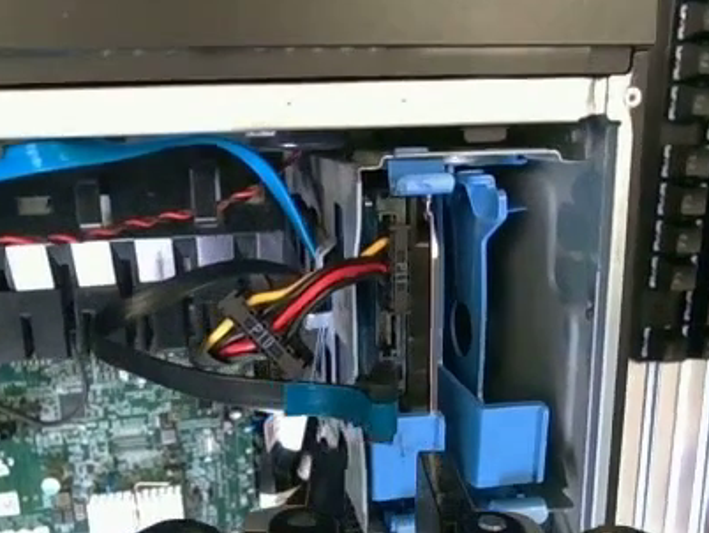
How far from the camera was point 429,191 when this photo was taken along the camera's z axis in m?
0.186

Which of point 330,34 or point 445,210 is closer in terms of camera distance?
point 330,34

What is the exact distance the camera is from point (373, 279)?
205 mm

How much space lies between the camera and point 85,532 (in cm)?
33.2

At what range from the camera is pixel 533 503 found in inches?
8.41

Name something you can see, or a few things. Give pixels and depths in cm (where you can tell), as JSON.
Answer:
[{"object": "blue ribbon cable", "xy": [111, 154]}, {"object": "disk", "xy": [410, 300], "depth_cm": 20.0}]

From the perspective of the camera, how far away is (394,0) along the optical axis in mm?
165

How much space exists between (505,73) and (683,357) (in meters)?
0.249

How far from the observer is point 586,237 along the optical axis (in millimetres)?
213

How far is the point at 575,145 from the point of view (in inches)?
7.80

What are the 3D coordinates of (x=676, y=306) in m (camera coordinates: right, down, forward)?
(0.167, 0.021, 0.365)

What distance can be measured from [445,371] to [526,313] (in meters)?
0.038

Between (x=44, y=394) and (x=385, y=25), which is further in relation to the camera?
(x=44, y=394)

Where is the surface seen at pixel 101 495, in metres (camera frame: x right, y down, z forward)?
(-0.121, 0.109, 0.324)

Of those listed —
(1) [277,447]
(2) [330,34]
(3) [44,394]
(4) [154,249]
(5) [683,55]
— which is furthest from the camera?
(5) [683,55]

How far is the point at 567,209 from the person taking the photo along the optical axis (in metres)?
0.226

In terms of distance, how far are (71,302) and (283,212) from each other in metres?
0.081

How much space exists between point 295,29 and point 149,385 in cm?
21.6
